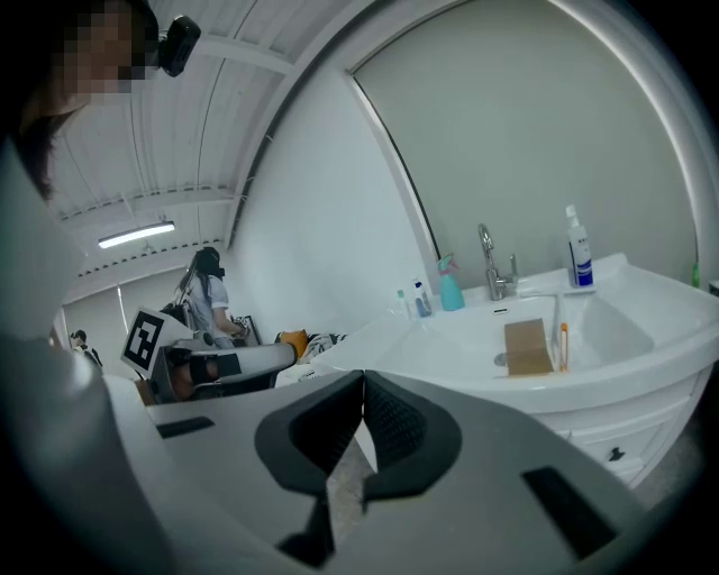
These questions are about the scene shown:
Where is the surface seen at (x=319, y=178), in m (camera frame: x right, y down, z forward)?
(-0.283, -0.744, 1.034)

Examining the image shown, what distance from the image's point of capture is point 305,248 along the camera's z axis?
4.393ft

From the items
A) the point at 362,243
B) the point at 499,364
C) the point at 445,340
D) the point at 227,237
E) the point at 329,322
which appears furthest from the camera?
the point at 227,237

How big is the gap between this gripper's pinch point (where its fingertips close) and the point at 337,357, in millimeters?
431

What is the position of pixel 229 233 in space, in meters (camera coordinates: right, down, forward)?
(-2.812, -1.143, 3.027)

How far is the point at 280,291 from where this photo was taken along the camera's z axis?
191.5cm

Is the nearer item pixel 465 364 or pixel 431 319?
pixel 465 364

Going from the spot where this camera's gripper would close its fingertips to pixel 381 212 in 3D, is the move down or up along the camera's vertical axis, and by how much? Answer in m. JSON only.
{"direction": "up", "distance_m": 0.418}

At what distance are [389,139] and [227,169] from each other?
2.292m

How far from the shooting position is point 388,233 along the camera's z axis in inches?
31.62

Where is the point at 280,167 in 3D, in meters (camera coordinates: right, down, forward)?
(-0.780, -1.149, 1.360)

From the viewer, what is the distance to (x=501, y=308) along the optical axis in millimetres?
452

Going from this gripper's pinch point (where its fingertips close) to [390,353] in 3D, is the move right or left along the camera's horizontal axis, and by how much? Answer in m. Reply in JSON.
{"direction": "right", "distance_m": 0.098}

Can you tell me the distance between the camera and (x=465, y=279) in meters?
0.773

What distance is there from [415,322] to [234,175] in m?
2.960

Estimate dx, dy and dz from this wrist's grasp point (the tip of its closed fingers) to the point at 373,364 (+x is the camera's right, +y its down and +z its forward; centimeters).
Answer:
(4.2, 16.1, 33.3)

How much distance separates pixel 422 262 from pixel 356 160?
0.664 m

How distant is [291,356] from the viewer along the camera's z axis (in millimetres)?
165

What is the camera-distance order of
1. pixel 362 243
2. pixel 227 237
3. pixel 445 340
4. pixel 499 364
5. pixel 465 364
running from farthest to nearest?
pixel 227 237 → pixel 362 243 → pixel 445 340 → pixel 465 364 → pixel 499 364

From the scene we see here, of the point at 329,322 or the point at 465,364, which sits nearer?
the point at 465,364

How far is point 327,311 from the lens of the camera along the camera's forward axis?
1.323 metres

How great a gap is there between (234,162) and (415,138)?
2321 mm

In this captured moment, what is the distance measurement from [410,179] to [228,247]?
455.1cm

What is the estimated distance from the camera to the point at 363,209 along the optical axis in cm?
86.7

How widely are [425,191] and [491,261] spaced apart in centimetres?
52.4

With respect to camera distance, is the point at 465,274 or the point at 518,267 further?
the point at 465,274

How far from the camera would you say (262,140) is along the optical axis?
147.5 cm
